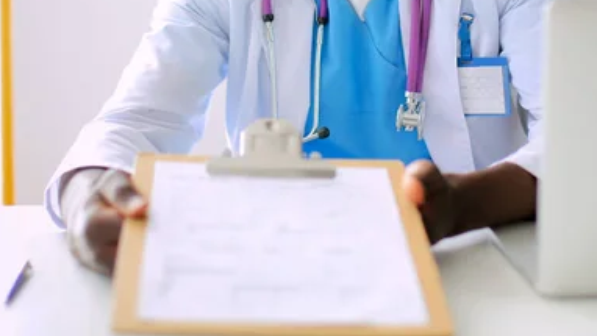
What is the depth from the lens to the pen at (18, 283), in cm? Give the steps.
Opposite edges: (31, 263), (6, 306)
Physical span across the view ≈ 4.5 cm
Span in pixels = √((31 − 6)² + (306 − 263)²) = 50 px
Focal length ≈ 1030 px
Distance from the camera = focal length × physical span / span in pixels = 1030 × 4.5 / 50 = 92.7 cm
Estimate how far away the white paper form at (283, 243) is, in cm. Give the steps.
Opposite edges: (140, 274), (418, 279)
Physical span across the view ≈ 21.1 cm
Span in pixels = √((418 − 140)² + (279 − 274)²) = 278 px
Distance from the camera = focal length × physical span / span in pixels = 1030 × 21.1 / 278 = 78.2 cm
